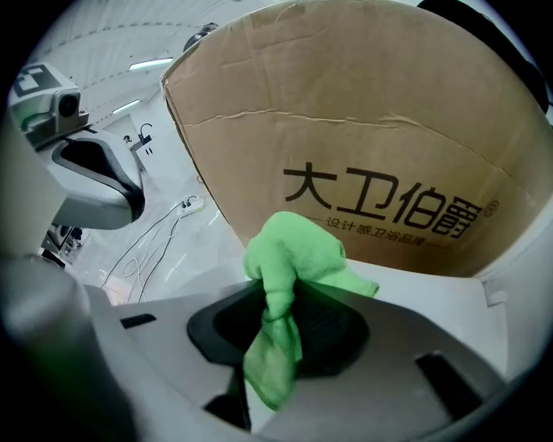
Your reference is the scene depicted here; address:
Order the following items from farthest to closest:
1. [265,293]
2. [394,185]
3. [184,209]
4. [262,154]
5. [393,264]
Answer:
[184,209] > [393,264] > [262,154] > [394,185] > [265,293]

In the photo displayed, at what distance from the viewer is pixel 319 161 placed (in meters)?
0.161

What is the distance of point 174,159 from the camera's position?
1187 mm

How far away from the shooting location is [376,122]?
100mm

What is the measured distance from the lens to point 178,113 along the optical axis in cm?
17.3

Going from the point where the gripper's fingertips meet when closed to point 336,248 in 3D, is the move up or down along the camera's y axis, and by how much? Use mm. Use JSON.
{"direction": "up", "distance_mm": 25}

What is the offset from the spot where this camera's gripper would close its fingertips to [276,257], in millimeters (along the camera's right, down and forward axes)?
(6, -21, -5)

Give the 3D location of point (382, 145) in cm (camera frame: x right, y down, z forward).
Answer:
(11.8, -8.2, 11.3)

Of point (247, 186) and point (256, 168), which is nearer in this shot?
point (256, 168)

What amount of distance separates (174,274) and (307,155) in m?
0.823

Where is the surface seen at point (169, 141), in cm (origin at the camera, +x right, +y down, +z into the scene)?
(-118.1, -83.7, 105.8)

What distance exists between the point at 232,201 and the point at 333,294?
0.957 ft

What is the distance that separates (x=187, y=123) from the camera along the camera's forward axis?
187 mm

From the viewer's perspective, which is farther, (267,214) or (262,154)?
(267,214)

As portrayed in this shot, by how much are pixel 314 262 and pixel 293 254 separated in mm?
20

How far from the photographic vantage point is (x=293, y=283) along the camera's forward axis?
0.097 metres

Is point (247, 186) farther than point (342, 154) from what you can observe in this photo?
Yes

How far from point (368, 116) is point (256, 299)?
198 millimetres

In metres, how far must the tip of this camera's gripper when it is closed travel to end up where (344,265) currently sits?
0.069

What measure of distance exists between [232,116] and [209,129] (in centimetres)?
5.8

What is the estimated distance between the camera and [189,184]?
3.835 ft

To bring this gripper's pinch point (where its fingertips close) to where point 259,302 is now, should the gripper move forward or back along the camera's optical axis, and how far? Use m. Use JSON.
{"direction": "back", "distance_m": 0.019}

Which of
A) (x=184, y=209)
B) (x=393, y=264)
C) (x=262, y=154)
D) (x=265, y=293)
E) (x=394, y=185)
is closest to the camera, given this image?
(x=265, y=293)

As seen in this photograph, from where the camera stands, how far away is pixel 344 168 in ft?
0.506

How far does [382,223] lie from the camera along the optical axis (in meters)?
0.181

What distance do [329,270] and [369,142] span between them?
0.145 metres

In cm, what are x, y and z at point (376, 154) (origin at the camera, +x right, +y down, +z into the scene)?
(11.5, -7.5, 12.3)
